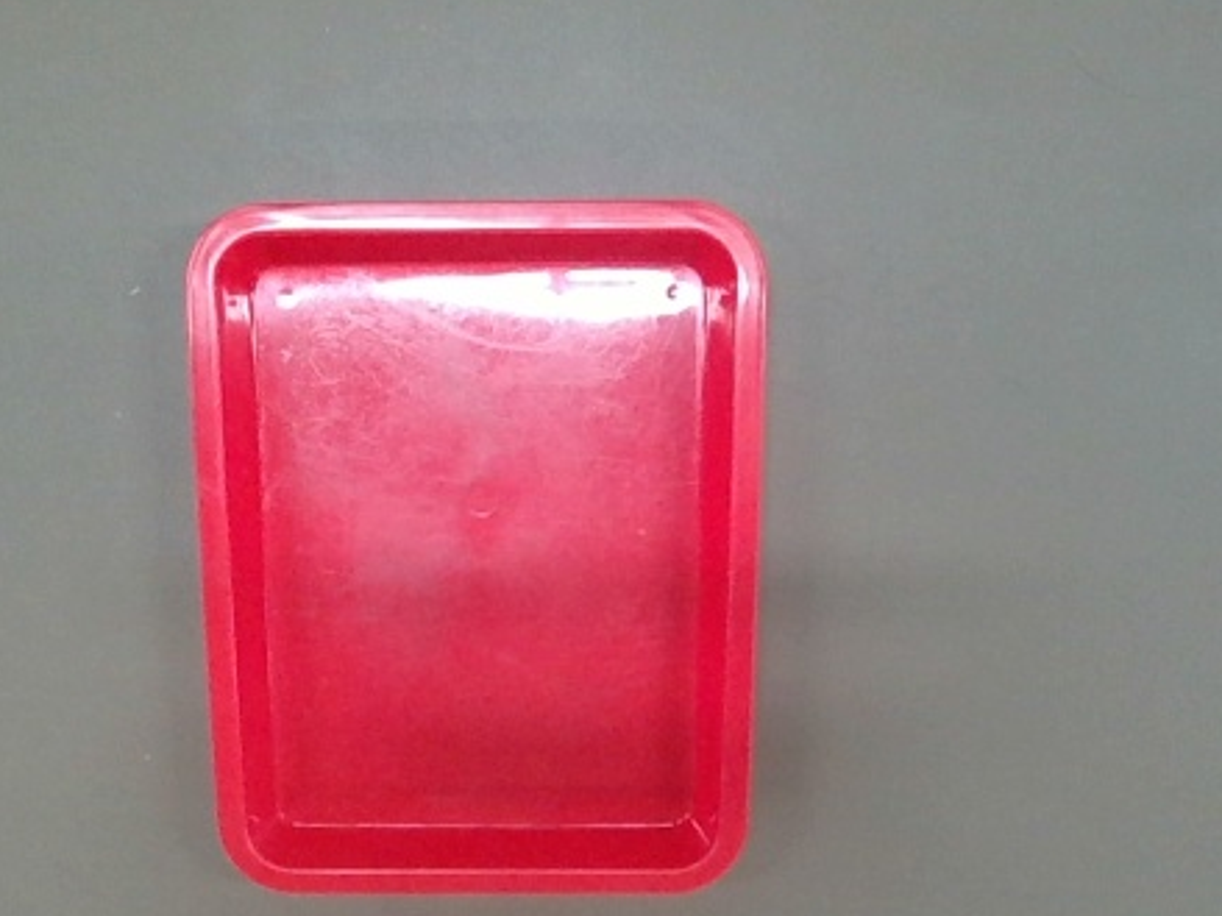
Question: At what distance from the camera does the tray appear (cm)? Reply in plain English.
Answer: The tray sits about 54.0cm away.

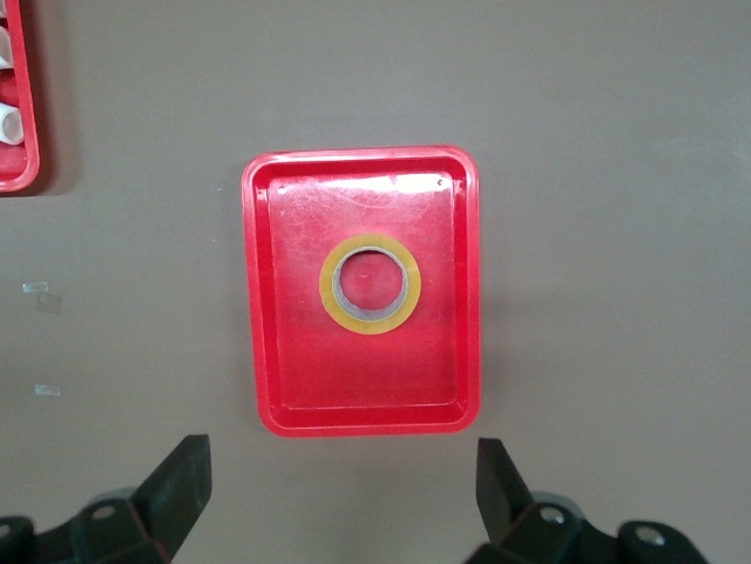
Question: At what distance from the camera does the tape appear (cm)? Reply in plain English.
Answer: The tape sits about 54.9cm away.

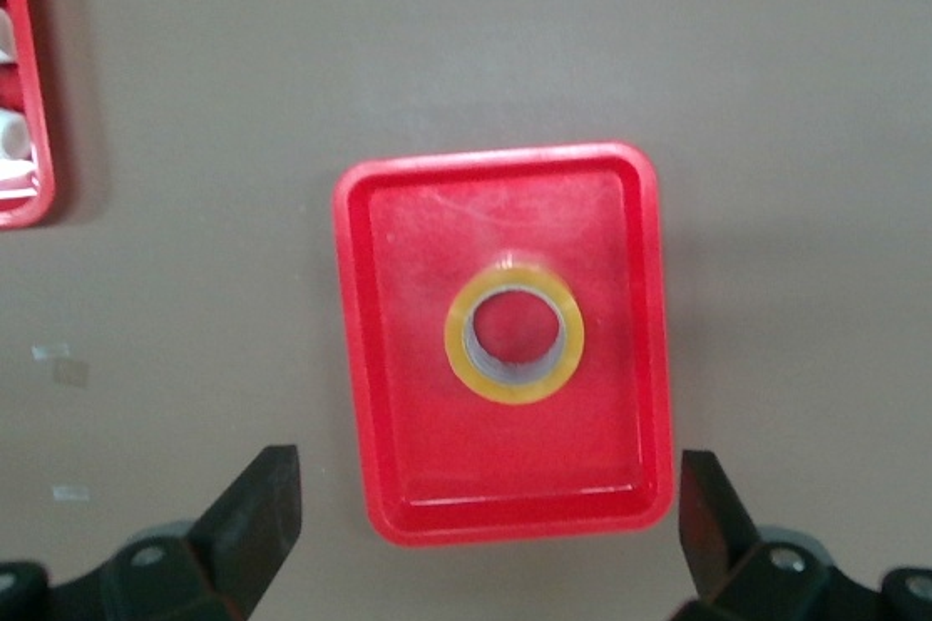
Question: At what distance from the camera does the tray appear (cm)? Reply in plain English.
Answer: The tray sits about 57.9cm away.

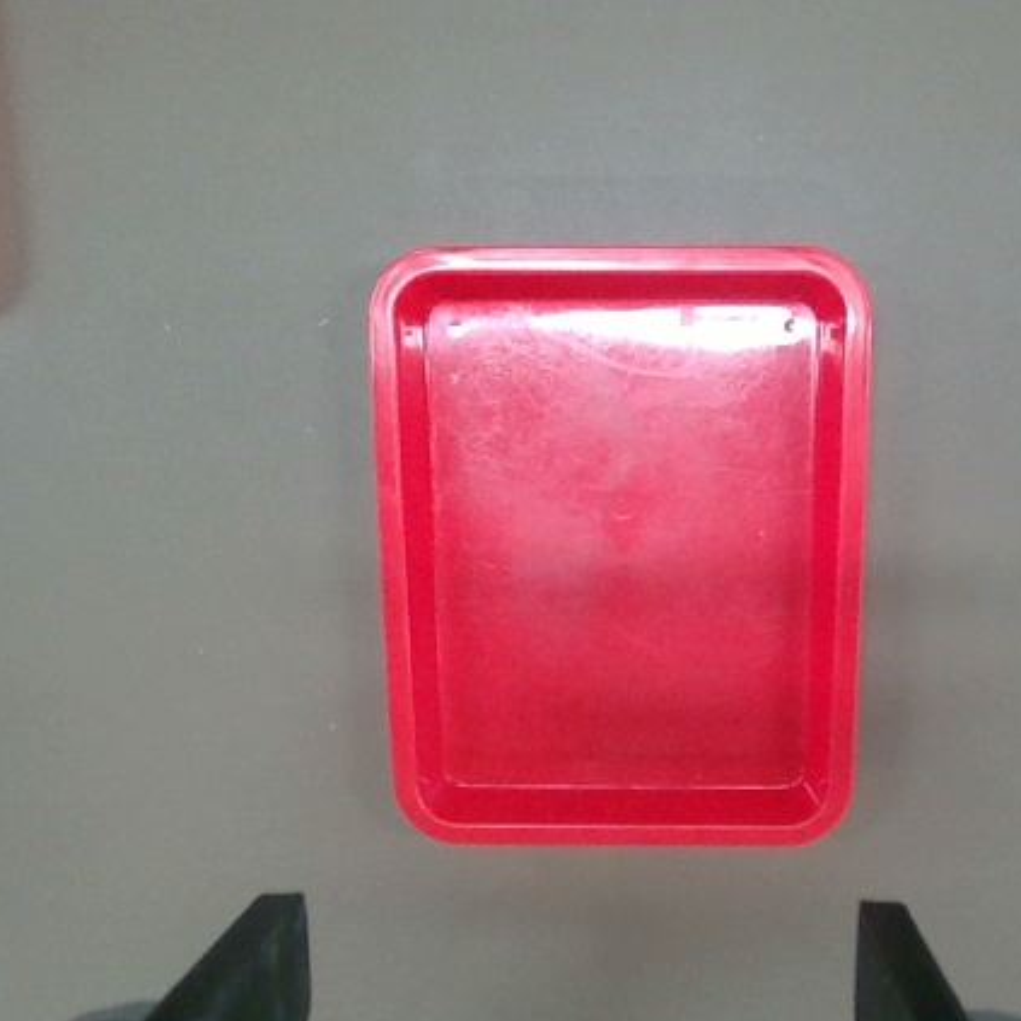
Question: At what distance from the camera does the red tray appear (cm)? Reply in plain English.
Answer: The red tray sits about 54.1cm away.

